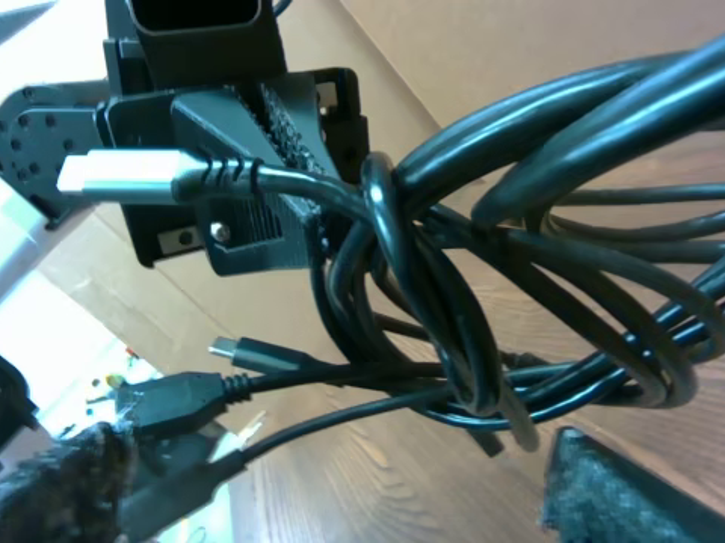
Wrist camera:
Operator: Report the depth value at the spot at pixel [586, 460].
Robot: The camera is separated from the spot at pixel [586, 460] by 0.082 meters.
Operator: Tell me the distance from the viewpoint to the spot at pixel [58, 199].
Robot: From the viewpoint of this photo, the spot at pixel [58, 199] is 0.252 meters away.
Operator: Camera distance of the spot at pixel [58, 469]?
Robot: Relative to the camera, the spot at pixel [58, 469] sits at a depth of 0.070 meters.
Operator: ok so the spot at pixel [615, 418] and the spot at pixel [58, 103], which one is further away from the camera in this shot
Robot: Of the spot at pixel [615, 418] and the spot at pixel [58, 103], the camera is farther from the spot at pixel [615, 418].
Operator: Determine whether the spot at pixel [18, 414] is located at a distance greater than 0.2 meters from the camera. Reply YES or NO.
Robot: YES.
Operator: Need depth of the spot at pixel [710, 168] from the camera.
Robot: The spot at pixel [710, 168] has a depth from the camera of 0.578 meters.
